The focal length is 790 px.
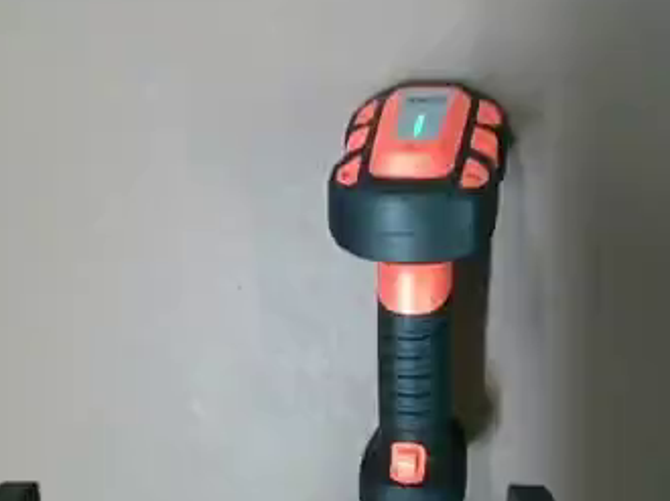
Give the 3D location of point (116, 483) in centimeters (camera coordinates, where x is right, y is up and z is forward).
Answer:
(-12.9, -13.8, 46.4)

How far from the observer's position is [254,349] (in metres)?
0.428

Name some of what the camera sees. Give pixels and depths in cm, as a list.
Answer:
- orange-and-black barcode scanner (415,291): 33.2 cm

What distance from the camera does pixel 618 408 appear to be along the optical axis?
394mm

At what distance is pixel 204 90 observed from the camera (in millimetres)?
403

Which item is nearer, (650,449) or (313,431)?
(650,449)

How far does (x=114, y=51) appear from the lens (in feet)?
1.340

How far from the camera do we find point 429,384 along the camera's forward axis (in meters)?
0.346

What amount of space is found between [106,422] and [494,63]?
0.293m

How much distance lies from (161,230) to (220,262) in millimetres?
37

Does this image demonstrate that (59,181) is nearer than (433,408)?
No

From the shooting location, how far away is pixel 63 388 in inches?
18.03

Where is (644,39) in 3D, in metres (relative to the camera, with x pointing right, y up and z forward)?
(0.140, 0.095, 0.356)

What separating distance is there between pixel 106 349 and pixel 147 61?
16.3 centimetres

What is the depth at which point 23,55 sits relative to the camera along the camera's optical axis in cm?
41.9

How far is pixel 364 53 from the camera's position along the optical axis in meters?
0.383

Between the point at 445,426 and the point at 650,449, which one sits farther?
the point at 650,449

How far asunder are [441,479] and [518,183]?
143 millimetres
